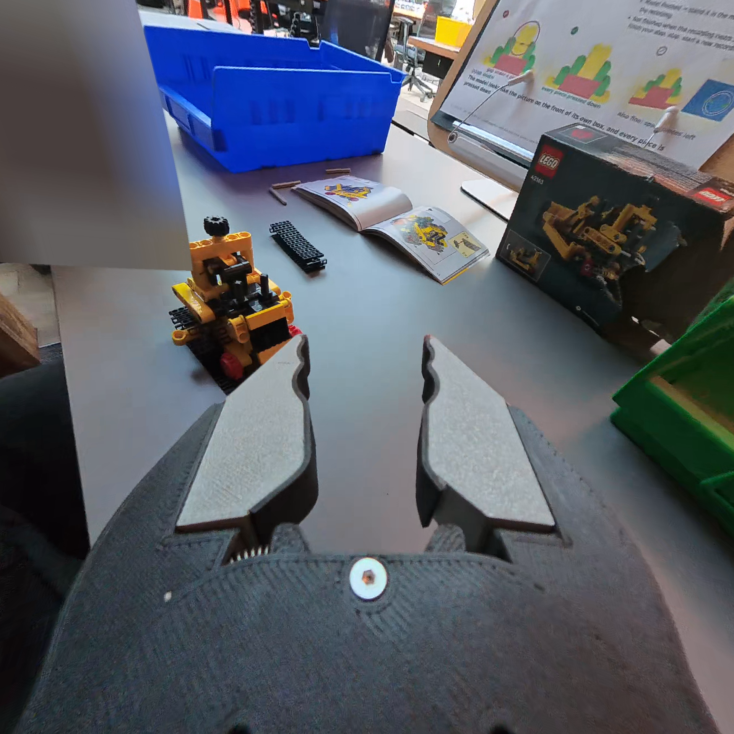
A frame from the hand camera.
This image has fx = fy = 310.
Is the distance from the camera to the surface at <320, 244> smaller than the distance from the camera to the surface at <328, 337>? (Y/N) -> N
What's the camera depth reading for the surface at <694, 459> in cm? Reply in plain English. -> Somewhere near 17.4 centimetres.
In this picture, how far from the camera is the surface at <220, 549> in cm? Reply in plain English. -> Depth: 5.7 centimetres.
Which has the lower depth value, the surface at <483, 258> or the surface at <439, 48>? Reply in plain English. -> It looks like the surface at <483, 258> is nearer.
Is the surface at <260, 348> more than 8.4 centimetres from where the picture was taken? (Y/N) -> Y
How distant is the surface at <320, 244> from the surface at <439, 48> in cm? Reply in plain English. -> It's about 220.8 centimetres.
